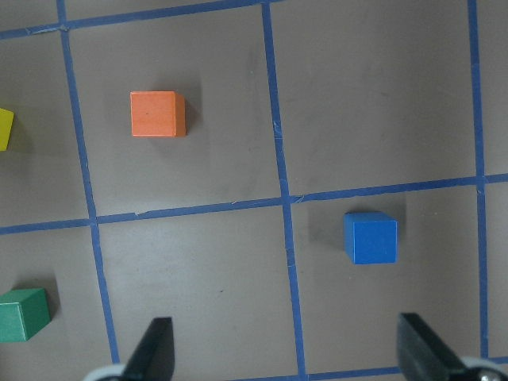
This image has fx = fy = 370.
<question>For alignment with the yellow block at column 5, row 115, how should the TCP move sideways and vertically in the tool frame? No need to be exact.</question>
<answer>Left by 12 inches, up by 5 inches</answer>
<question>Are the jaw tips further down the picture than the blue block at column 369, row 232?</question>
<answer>Yes</answer>
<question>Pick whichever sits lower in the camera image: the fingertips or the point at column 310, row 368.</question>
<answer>The point at column 310, row 368</answer>
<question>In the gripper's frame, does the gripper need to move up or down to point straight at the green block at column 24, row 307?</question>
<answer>Down</answer>
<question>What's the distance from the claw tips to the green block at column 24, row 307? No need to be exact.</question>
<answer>16 inches</answer>
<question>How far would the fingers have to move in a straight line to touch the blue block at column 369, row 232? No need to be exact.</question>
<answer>11 inches</answer>
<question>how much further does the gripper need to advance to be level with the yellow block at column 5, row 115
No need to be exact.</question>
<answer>11 inches</answer>
